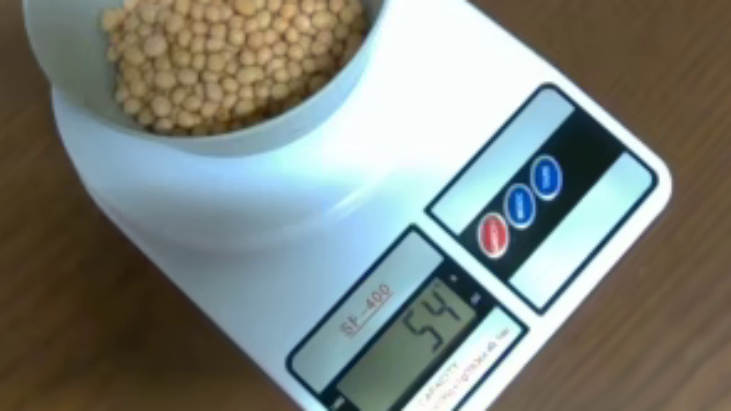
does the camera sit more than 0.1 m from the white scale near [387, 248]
Yes
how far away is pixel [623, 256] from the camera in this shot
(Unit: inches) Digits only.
11.7
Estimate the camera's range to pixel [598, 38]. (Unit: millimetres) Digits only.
325
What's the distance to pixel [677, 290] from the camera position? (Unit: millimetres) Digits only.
292
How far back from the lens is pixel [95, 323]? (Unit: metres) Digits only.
0.311
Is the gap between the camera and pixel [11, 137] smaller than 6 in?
No
